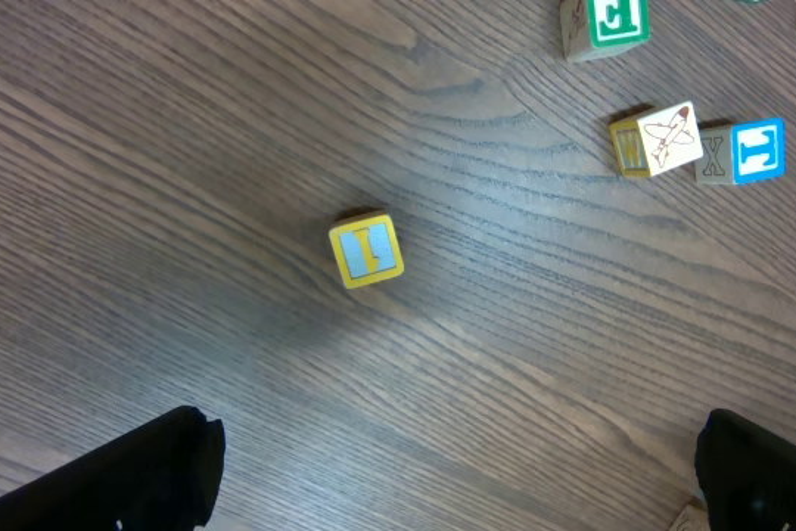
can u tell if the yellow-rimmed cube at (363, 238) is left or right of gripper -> Left for the yellow-rimmed cube at (363, 238).
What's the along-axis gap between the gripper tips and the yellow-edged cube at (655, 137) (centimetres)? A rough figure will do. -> 17 cm more.
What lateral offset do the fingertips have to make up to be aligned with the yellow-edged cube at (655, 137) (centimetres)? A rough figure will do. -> About 11 cm to the right, I think.
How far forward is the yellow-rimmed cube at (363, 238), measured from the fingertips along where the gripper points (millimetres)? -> Close to 136 mm.
